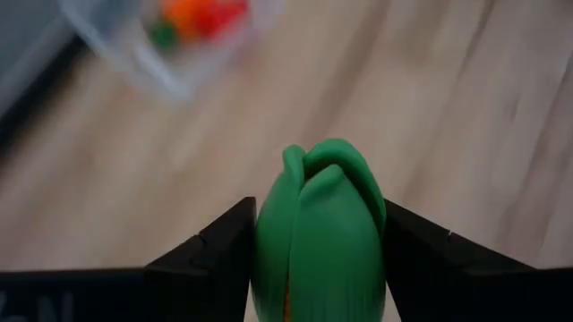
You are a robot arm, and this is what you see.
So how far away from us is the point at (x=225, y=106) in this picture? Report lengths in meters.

0.327

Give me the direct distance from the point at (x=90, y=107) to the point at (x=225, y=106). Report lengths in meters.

0.140

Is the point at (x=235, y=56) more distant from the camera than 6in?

yes

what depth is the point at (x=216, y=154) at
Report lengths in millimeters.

316

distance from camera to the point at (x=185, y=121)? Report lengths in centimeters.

31.8

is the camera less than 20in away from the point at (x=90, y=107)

yes

